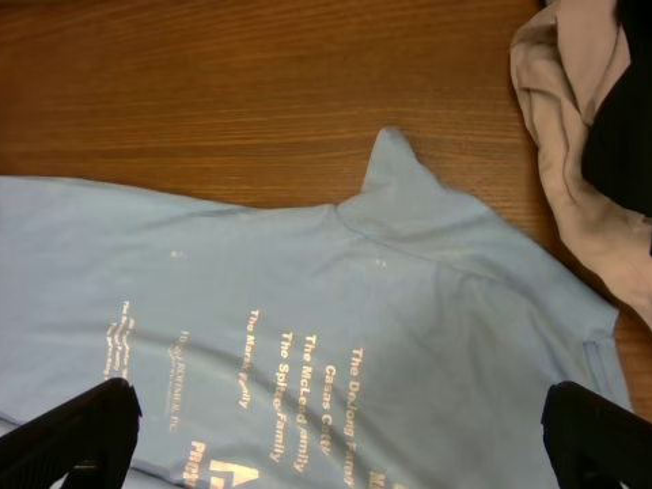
**Question:** How far would the fingers have to move in a straight line to touch the T-shirt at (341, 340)?
A. 26 cm B. 13 cm C. 19 cm D. 9 cm
**Answer:** A

